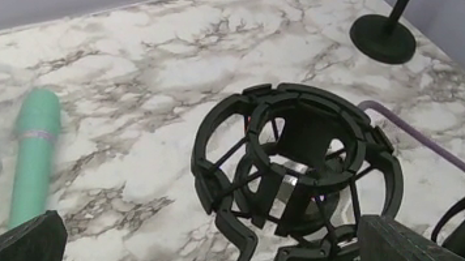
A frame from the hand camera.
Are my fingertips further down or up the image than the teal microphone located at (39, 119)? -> In the image, the fingertips appear further down.
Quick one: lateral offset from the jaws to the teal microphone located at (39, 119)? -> 20.2 cm to the left to line up with the teal microphone located at (39, 119).
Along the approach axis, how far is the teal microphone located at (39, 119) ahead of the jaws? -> 30.5 cm from the fingertips.
